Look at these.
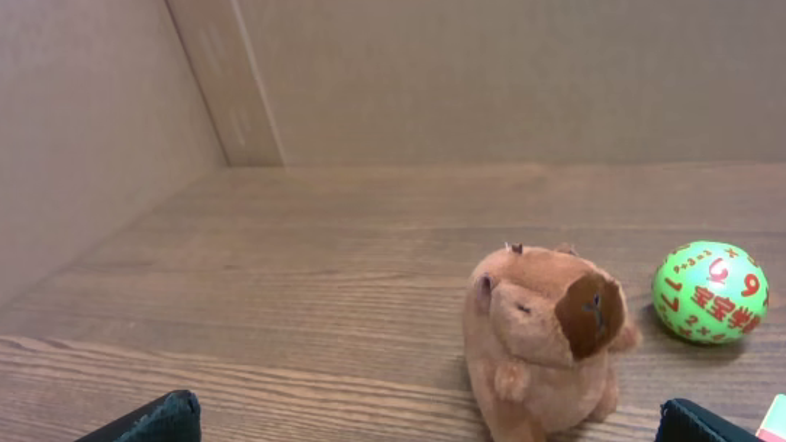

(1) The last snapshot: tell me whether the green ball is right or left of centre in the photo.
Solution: Right
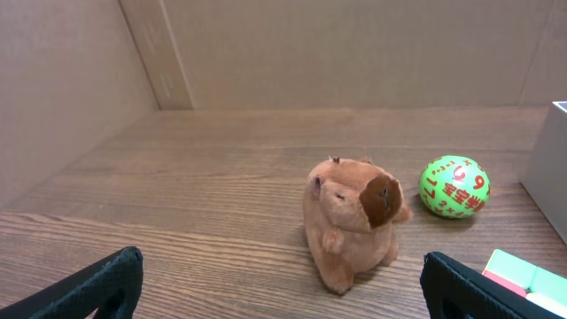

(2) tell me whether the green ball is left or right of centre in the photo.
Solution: Right
